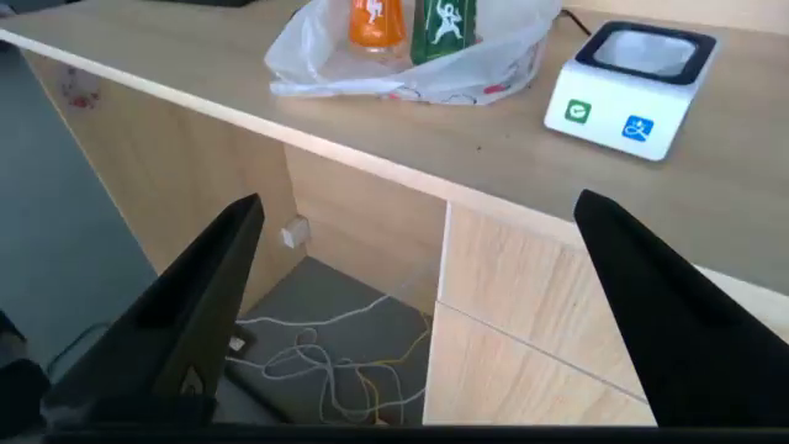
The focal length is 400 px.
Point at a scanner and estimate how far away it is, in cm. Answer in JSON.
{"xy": [631, 85], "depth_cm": 30.3}
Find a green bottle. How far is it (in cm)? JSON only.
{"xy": [440, 28], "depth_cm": 39.4}
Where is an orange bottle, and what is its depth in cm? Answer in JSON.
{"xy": [375, 22], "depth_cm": 46.0}
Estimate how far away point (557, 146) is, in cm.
34.0
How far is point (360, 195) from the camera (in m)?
1.179
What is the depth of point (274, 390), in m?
1.189
